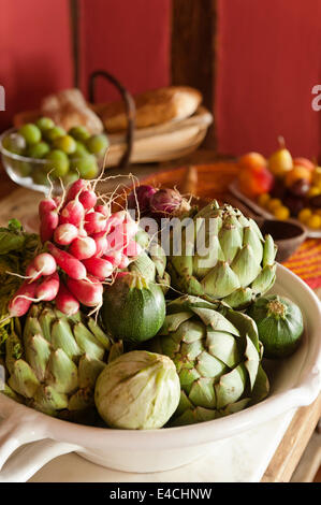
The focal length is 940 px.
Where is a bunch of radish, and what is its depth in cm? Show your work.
Position in the image: (76, 251)
Edges: (19, 316), (107, 204)
Size in pixels = √((107 - 19)² + (316 - 204)²) = 142 px
Physical size ≈ 13.6 cm
Distance from the camera = focal length · physical size / size in pixels = 940 · 13.6 / 142 = 90.0 cm
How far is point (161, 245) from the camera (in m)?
1.00
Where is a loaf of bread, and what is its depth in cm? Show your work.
Position in the image: (152, 107)
Edges: (102, 119), (201, 97)
Size in pixels = √((201 - 102)² + (119 - 97)²) = 101 px
Physical size ≈ 19.2 cm
Distance from the camera = focal length · physical size / size in pixels = 940 · 19.2 / 101 = 178.7 cm
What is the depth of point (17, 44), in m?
1.98
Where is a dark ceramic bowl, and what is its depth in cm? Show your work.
Position in the image: (283, 235)
Edges: (256, 218), (298, 246)
Size in pixels = √((298 - 256)² + (246 - 218)²) = 50 px
Physical size ≈ 7.3 cm
Distance from the camera = focal length · physical size / size in pixels = 940 · 7.3 / 50 = 137.2 cm
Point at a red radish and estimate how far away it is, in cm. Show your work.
Position in the image: (22, 300)
Edges: (12, 316), (32, 283)
Size in pixels = √((32 - 12)² + (316 - 283)²) = 39 px
Physical size ≈ 3.7 cm
Distance from the camera = focal length · physical size / size in pixels = 940 · 3.7 / 39 = 89.2 cm
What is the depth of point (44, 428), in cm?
87.5
